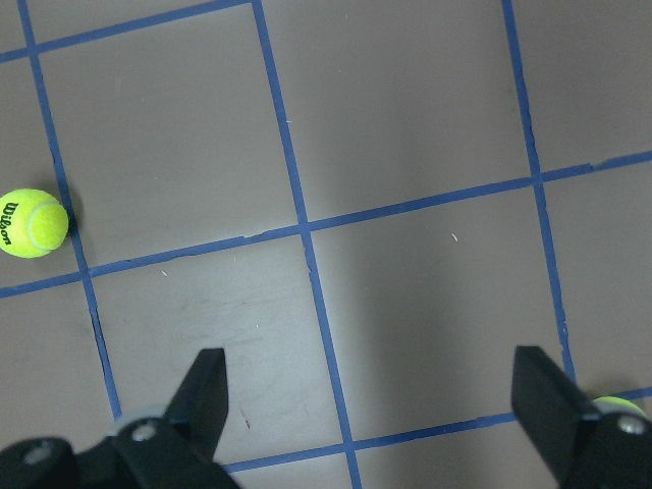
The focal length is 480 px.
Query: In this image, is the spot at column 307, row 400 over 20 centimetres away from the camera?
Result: Yes
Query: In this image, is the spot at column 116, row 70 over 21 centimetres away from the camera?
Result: Yes
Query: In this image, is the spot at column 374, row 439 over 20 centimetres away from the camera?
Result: Yes
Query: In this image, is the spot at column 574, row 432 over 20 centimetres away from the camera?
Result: No
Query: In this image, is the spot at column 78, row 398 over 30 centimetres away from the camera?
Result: Yes
